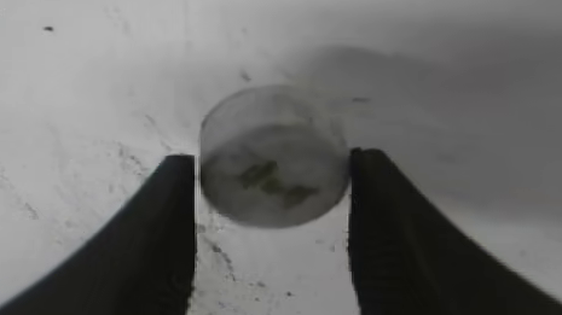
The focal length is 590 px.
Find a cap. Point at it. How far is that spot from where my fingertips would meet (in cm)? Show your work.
Where the fingertips would meet: at (274, 199), depth ≈ 12.1 cm
Cap: at (276, 158), depth ≈ 10.9 cm
Forward = object depth − fingertip depth = 10.9 − 12.1 = -1.2 cm
Right of the fingertips ≈ 0.0 cm
Down from the fingertips ≈ -1.0 cm
Distance = √(forward² + right² + down²) = √((-1.2)² + 0.0² + (-1.0)²) = 1.6 cm
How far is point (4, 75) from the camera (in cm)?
14.2
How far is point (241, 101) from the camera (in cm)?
11.5
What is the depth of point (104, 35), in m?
0.13
